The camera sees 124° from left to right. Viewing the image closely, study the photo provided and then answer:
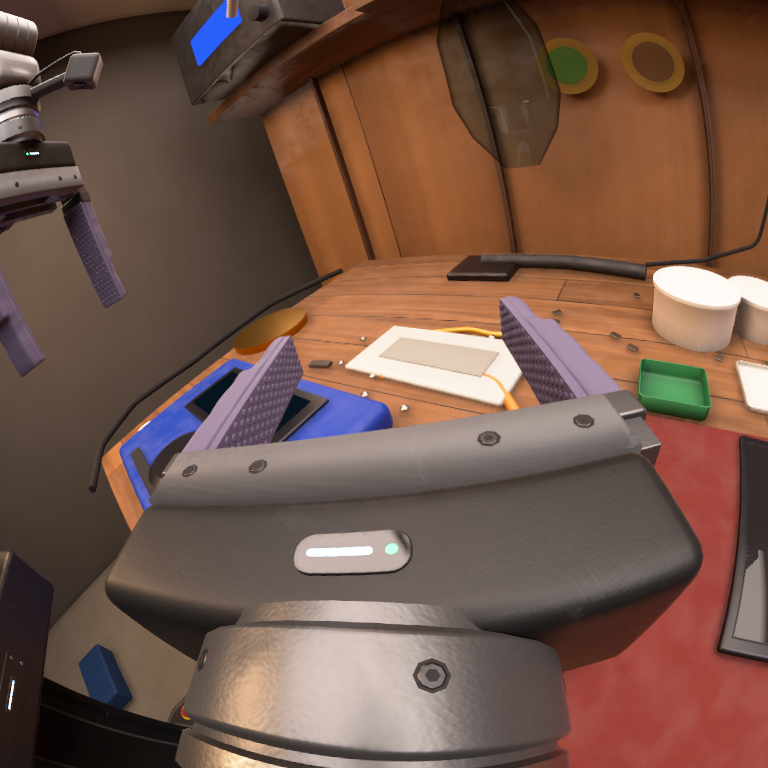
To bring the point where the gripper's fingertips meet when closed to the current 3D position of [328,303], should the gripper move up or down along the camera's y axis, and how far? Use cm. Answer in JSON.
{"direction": "up", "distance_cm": 24.6}

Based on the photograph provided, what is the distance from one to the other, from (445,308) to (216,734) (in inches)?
35.50

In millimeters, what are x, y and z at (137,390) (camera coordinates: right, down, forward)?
(-1228, 32, 1472)

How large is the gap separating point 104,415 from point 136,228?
92.0cm

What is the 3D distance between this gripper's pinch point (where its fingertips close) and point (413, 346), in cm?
55.4

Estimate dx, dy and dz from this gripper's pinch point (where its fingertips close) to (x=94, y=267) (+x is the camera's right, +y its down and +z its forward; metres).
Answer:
(-0.257, -0.076, 0.039)

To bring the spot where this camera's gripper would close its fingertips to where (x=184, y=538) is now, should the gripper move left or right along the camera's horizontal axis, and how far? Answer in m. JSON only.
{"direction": "left", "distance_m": 0.046}

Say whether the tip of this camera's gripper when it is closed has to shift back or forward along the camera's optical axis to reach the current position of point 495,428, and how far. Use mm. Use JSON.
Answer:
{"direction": "back", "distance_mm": 114}

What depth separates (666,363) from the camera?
0.447m

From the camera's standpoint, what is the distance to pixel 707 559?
9.01 inches

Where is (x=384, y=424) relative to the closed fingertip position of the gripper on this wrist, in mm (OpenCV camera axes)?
(-6, 86, 351)

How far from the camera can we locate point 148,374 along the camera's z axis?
1.511 m

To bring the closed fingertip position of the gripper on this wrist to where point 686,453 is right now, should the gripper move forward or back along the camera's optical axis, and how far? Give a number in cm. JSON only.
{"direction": "forward", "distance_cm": 15.4}

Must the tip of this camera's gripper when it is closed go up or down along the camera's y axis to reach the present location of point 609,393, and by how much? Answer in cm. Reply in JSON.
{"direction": "down", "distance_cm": 2.8}

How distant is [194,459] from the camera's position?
0.082 meters

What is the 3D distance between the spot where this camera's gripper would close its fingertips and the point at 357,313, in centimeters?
85.1

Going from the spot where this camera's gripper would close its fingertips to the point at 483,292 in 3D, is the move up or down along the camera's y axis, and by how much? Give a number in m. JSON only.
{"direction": "up", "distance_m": 0.219}

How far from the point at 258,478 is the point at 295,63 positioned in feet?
4.630

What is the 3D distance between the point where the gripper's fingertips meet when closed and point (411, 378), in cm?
46.4

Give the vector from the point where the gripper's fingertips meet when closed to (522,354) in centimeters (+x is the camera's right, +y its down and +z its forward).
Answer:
(5.3, 1.2, -4.0)
